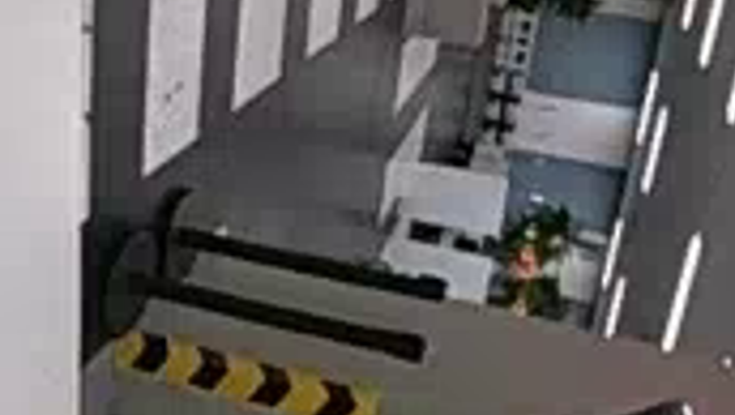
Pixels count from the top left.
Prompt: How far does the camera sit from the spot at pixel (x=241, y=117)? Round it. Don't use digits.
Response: three hundred forty-six centimetres

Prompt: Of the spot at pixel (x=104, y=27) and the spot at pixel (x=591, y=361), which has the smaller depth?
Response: the spot at pixel (x=104, y=27)

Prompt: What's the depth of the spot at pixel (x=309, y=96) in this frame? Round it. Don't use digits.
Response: four hundred forty-two centimetres

